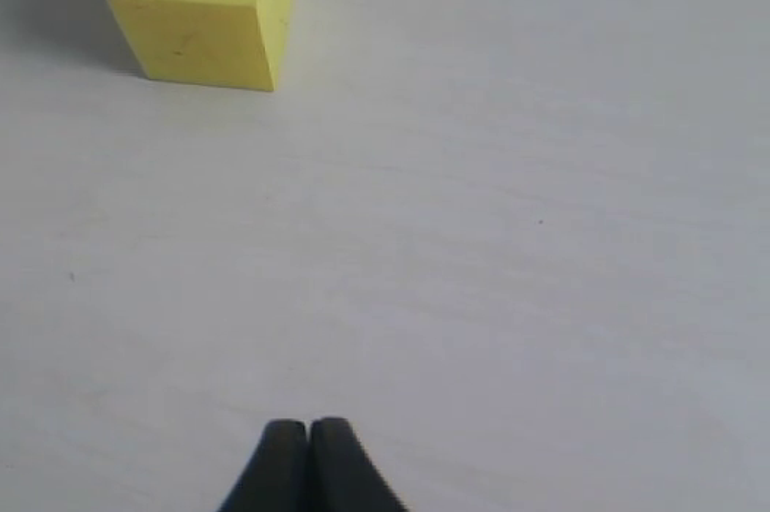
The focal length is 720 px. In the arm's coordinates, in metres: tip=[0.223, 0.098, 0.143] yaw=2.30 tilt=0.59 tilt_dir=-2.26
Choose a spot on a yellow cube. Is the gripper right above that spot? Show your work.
Yellow cube: at (202, 15)
Going straight down, the gripper lands at: (338, 455)
Gap right in the picture: about -0.052 m
Gap up in the picture: about 0.166 m
Picture right, in the arm's axes = (cos(yaw), sin(yaw)) = (cos(2.30), sin(2.30)) = (-0.666, 0.746)
Picture up, in the arm's axes = (-sin(yaw), cos(yaw)) = (-0.746, -0.666)
Move = gap right * picture right + gap up * picture up = -0.052 * (-0.666, 0.746) + 0.166 * (-0.746, -0.666) = (-0.089, -0.149) m
New position = tip + move = (0.223, 0.098) + (-0.089, -0.149) = (0.134, -0.051) m
Distance to move = sqrt((-0.089)^2 + (-0.149)^2) = 0.174 m
Lined up (within 0.02 m)? 0.174 >= 0.02, so no
